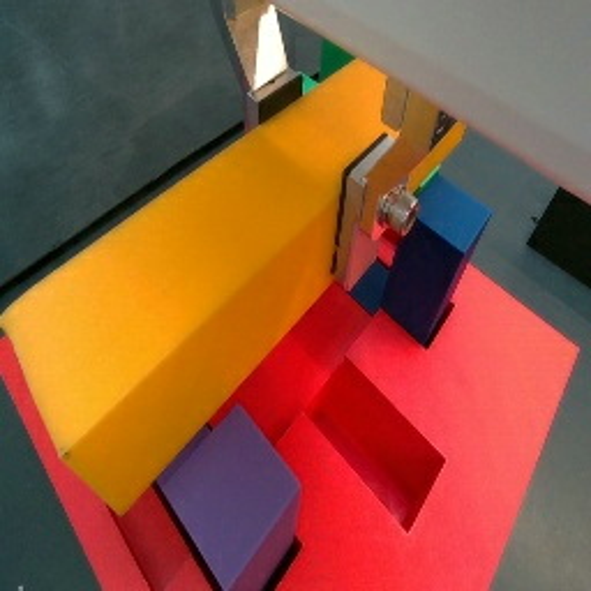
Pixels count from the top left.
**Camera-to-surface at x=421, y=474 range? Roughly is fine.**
about 7 inches

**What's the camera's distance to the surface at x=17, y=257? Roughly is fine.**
about 11 inches

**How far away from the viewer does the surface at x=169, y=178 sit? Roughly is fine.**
about 14 inches

